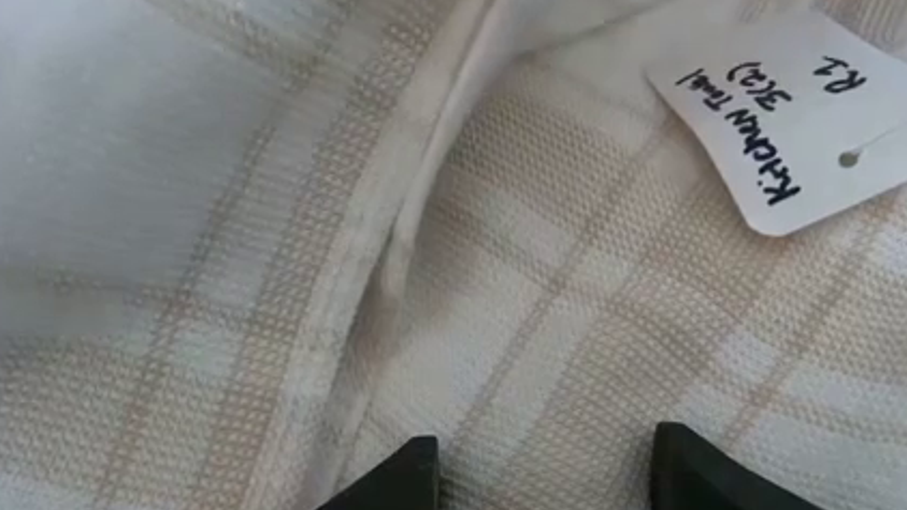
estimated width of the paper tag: 36 millimetres
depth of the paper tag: 117 millimetres
